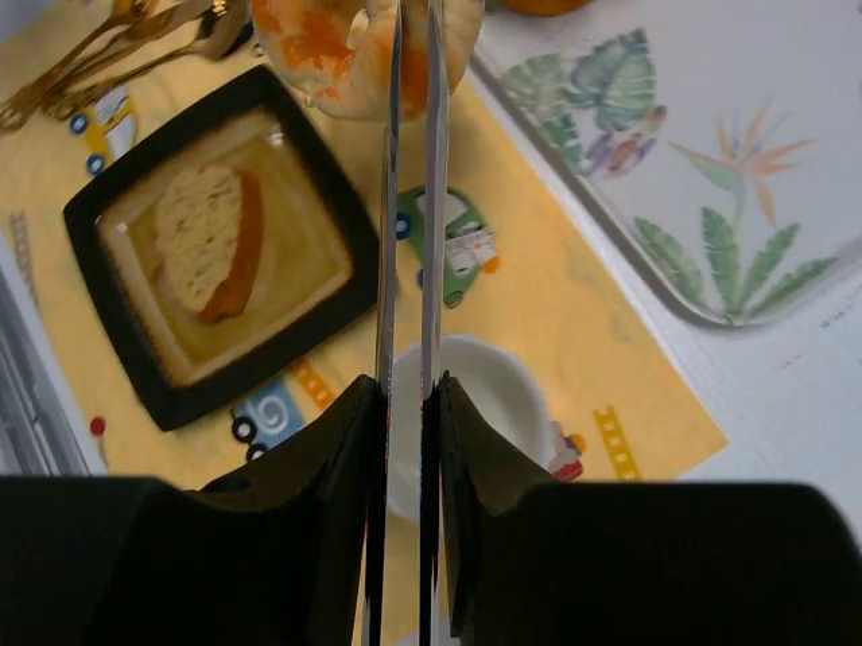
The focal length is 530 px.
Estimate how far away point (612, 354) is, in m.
0.322
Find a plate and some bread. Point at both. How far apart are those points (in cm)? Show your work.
Plate: pixel (190, 366), depth: about 36.2 cm
Bread: pixel (208, 218), depth: about 35.4 cm
Offset in the image plane: about 10.2 cm
Depth offset = 36.2 - 35.4 = 0.8 cm
Straight-line distance = sqrt(offset in the image plane^2 + depth offset^2) = sqrt(10.2^2 + 0.8^2) = 10.2 cm
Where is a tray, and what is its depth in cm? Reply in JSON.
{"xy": [698, 121], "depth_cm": 32.5}
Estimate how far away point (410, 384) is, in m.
0.234
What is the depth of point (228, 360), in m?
0.355
